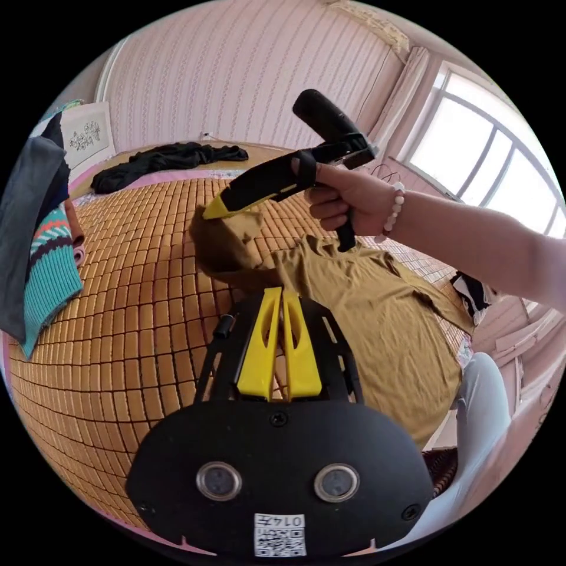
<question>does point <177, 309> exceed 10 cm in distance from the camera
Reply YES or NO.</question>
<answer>YES</answer>
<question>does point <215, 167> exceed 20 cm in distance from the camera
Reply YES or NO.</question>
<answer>YES</answer>
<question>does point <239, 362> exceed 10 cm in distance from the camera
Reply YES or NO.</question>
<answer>NO</answer>
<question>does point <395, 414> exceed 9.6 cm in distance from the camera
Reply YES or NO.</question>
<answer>YES</answer>
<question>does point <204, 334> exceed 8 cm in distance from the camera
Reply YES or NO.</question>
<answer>YES</answer>
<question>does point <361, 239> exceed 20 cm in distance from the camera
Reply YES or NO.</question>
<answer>YES</answer>
